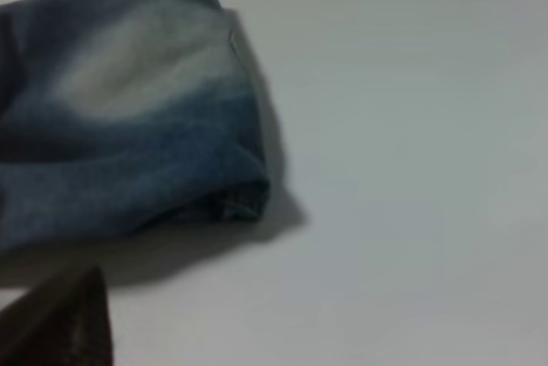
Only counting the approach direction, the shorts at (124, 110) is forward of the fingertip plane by 33.6 cm.
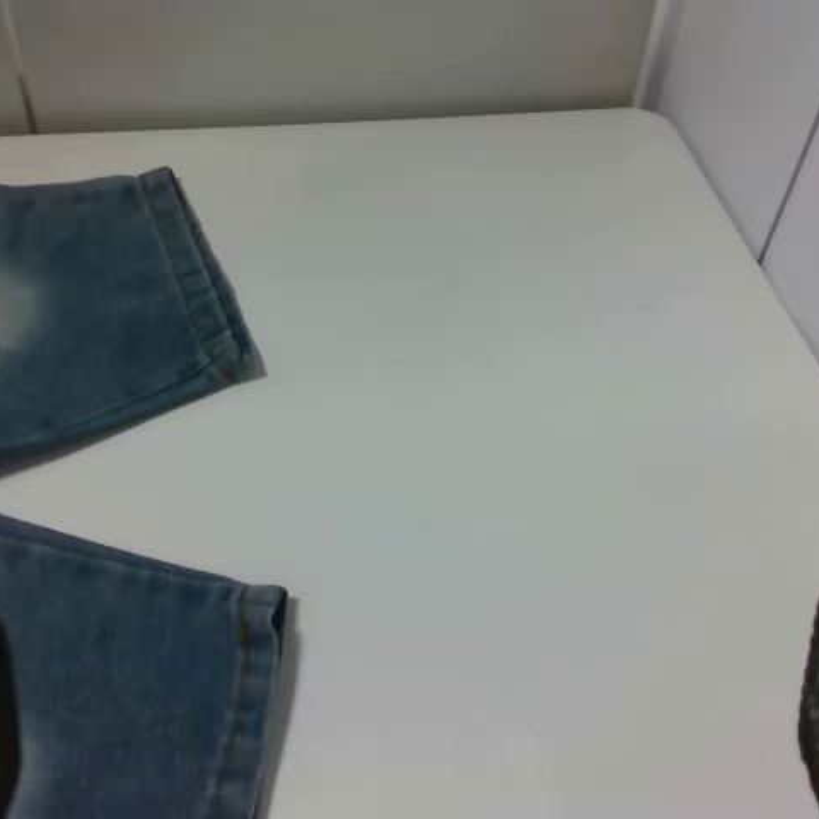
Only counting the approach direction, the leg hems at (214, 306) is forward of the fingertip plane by 42.2 cm.
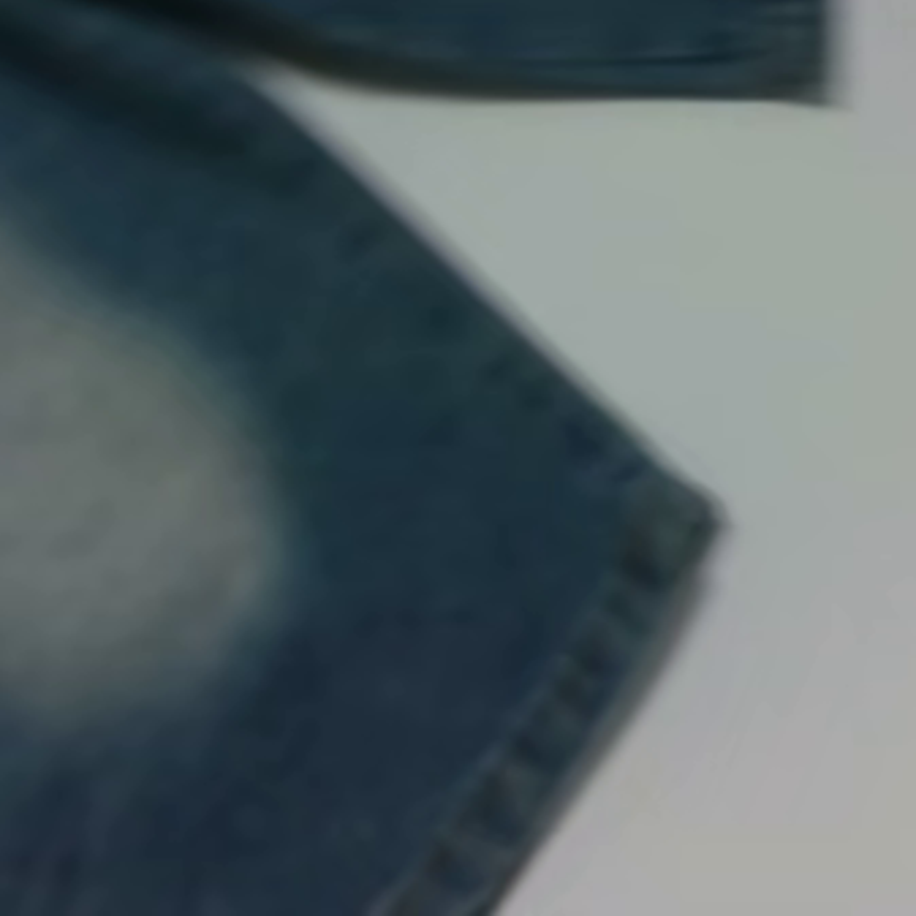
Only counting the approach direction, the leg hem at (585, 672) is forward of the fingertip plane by 22.3 cm.
